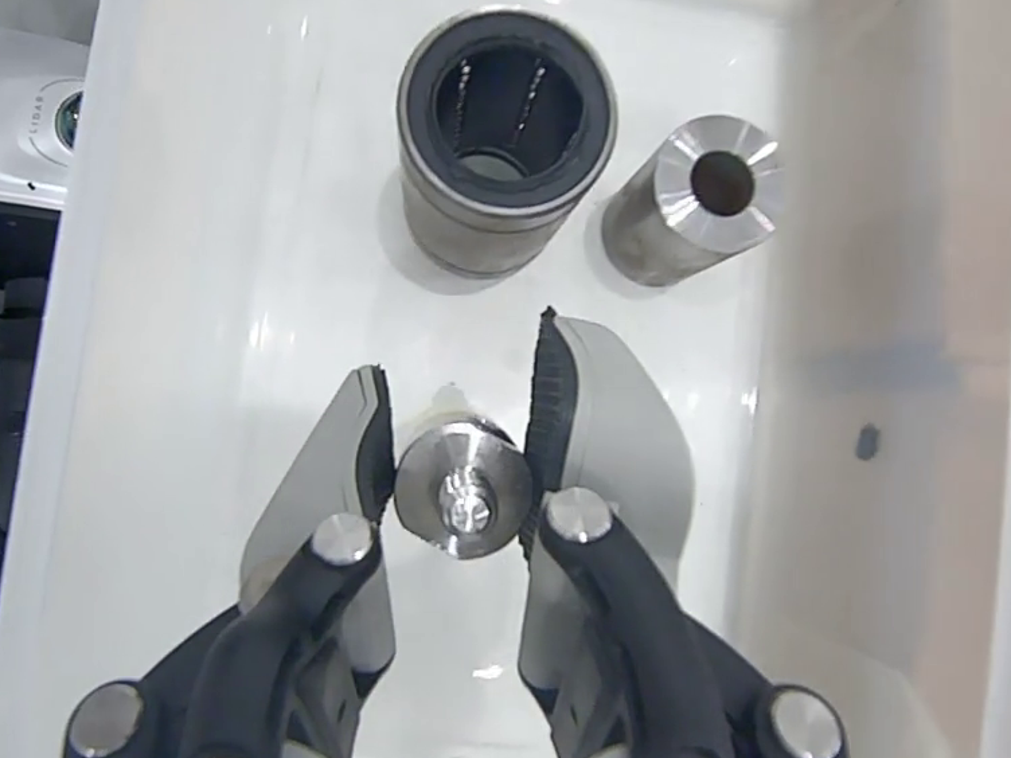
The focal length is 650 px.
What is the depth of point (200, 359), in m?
0.194
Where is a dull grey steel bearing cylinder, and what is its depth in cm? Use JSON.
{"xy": [503, 98], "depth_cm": 17.4}
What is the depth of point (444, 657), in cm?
20.8
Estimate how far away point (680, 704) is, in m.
0.066
